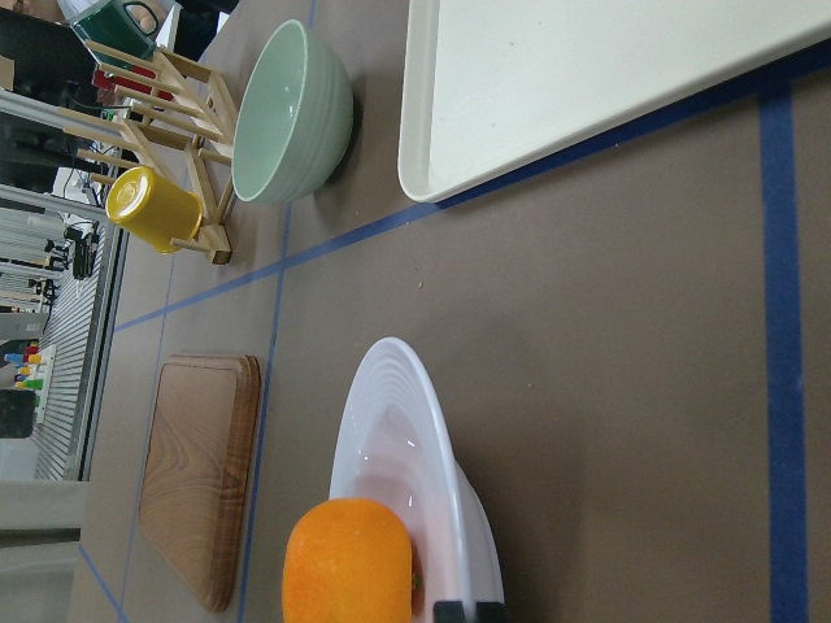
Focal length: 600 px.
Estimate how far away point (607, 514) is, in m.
0.217
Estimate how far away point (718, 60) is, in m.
0.208
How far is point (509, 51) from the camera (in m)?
0.306
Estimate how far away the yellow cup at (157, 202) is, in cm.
63.0
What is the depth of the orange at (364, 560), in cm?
23.5
